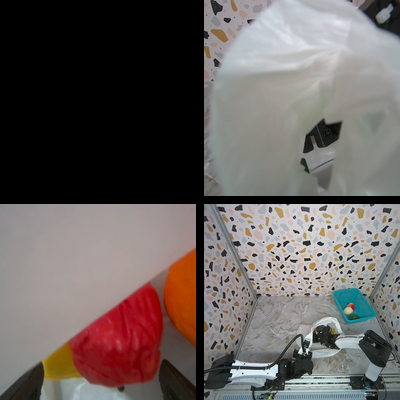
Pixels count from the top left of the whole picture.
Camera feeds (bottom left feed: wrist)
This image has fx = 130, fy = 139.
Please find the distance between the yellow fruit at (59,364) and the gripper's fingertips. 39 mm
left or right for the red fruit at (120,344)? right
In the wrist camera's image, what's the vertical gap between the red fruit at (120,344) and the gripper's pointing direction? up by 34 mm
